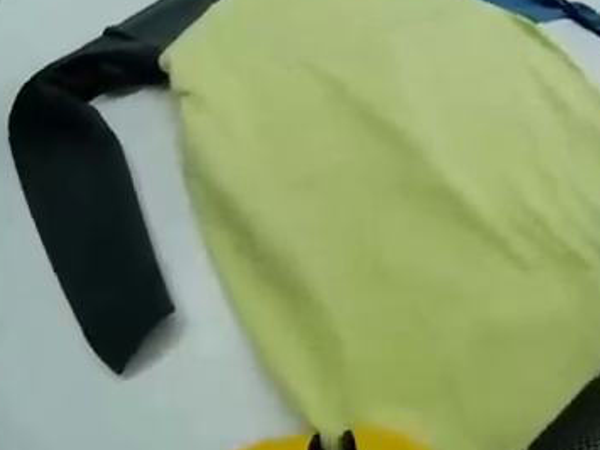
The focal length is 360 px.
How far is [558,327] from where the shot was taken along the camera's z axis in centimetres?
13.3

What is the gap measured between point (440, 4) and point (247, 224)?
0.929ft

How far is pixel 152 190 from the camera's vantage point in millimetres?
170

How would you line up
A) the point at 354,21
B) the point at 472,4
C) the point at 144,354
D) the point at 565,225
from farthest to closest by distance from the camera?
the point at 472,4
the point at 354,21
the point at 565,225
the point at 144,354

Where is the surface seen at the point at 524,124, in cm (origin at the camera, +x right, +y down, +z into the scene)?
(14.5, -7.2, 19.8)

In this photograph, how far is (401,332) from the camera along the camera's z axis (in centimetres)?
13.3

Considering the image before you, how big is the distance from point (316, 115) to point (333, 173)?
0.133 ft

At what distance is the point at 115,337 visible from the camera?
0.424 ft

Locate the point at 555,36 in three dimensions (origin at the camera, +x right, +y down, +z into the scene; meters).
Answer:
(0.270, -0.223, 0.282)

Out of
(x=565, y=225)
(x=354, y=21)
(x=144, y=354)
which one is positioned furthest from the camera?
(x=354, y=21)

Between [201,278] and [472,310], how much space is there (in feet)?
0.38

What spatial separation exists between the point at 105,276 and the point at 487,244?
177 mm

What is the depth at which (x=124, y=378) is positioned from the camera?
12.7 cm

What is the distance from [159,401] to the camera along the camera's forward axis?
0.12 m

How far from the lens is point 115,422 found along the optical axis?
4.65 inches

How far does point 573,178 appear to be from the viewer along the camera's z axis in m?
0.18

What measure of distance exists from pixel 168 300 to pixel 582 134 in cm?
28.8

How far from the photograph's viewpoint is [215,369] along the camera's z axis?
0.13 m

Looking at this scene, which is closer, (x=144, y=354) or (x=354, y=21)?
(x=144, y=354)

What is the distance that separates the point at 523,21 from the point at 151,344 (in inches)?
16.19

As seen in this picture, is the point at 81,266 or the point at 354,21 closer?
the point at 81,266

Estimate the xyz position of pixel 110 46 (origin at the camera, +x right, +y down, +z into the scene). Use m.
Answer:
(-0.135, -0.129, 0.205)

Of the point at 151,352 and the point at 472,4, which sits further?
the point at 472,4
